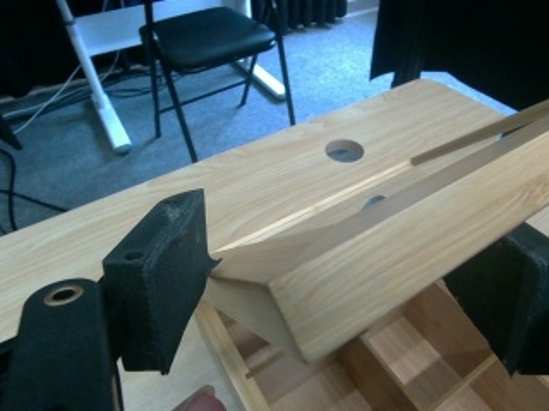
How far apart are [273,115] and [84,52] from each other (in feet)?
2.583

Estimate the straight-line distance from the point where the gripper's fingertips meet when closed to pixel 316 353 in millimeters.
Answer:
58

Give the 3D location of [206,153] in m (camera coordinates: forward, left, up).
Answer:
(1.456, 0.260, 0.202)

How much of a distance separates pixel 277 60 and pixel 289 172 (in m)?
1.687

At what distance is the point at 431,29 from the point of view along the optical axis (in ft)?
4.397

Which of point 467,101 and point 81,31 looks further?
point 81,31

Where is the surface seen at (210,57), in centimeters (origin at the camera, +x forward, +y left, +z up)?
(110.7, 18.8, 43.8)

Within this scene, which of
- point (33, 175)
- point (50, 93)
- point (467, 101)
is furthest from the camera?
point (50, 93)

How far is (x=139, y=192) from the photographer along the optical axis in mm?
438

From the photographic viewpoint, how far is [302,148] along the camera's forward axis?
485 mm

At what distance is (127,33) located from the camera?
1.562 m

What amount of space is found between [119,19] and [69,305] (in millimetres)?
1739

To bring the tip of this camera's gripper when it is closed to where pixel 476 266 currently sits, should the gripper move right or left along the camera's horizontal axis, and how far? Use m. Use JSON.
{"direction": "right", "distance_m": 0.032}

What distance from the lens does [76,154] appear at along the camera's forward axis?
149.0 cm

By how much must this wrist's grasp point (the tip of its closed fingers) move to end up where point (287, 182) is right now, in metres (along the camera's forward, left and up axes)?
(0.326, -0.001, 0.035)

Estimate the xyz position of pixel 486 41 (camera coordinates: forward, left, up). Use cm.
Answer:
(125.8, -74.0, 57.2)

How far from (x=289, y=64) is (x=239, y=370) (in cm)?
194.9

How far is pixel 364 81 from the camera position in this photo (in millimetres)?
1817

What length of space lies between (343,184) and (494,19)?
118.2 cm

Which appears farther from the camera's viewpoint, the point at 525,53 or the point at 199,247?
the point at 525,53

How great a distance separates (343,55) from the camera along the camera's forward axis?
2.026 metres

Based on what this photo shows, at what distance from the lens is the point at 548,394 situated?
0.707 ft

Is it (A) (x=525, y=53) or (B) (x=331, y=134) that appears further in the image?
(A) (x=525, y=53)

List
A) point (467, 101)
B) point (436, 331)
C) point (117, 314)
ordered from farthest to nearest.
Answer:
point (467, 101) > point (436, 331) > point (117, 314)

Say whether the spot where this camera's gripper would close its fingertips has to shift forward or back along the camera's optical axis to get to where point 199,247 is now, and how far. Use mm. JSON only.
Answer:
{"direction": "back", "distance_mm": 19}

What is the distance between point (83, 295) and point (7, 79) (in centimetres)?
210.7

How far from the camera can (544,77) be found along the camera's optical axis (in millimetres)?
1098
